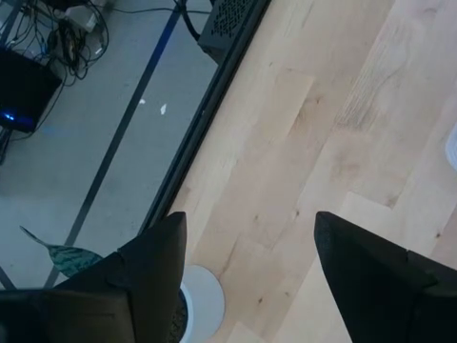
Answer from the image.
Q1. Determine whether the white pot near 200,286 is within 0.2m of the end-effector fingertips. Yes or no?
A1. No.

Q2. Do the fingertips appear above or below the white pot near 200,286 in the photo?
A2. Above.

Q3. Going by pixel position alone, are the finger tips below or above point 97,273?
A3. Above.

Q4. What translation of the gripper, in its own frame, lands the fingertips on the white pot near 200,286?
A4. Left: 0.040m; down: 0.187m; forward: 0.193m.

